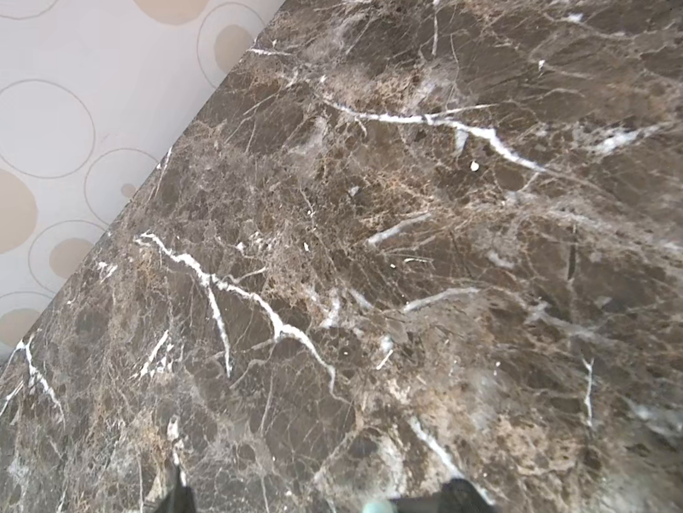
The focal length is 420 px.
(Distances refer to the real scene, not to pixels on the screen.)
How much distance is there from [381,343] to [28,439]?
367 mm

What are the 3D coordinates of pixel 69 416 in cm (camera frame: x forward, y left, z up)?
(36.3, 24.2, -13.3)

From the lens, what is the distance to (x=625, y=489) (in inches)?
6.23

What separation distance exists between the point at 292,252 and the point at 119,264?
0.788 ft

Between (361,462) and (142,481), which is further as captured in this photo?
(142,481)

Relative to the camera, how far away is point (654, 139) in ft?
0.685

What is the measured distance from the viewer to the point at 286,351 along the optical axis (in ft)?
0.878

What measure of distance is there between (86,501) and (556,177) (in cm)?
37.3

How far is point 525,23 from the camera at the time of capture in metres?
0.285

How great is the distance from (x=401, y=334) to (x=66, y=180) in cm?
47.5

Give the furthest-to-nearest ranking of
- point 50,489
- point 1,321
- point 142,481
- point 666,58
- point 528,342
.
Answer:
point 1,321, point 50,489, point 142,481, point 666,58, point 528,342

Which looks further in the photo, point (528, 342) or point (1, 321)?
point (1, 321)

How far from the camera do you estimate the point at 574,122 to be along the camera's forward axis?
23.4 cm

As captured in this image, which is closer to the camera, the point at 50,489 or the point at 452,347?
the point at 452,347

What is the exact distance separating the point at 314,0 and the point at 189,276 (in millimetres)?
312

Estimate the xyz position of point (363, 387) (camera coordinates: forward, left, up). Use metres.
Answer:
(0.229, -0.011, -0.066)

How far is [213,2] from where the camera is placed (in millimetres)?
520

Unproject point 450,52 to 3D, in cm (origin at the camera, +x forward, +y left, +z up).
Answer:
(31.0, -7.7, 13.7)

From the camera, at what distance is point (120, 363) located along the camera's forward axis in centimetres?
35.7

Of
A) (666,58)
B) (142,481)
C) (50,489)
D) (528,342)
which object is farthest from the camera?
(50,489)

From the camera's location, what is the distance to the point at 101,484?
0.303 m

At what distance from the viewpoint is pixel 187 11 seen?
1.661 ft

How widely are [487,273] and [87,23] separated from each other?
0.489 metres
